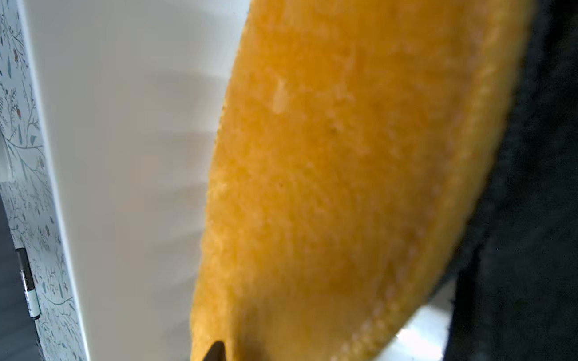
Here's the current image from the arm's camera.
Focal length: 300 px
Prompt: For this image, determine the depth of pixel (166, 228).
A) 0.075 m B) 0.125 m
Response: B

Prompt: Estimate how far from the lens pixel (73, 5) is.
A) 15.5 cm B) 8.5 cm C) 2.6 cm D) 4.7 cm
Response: B

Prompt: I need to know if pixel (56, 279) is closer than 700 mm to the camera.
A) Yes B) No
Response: A

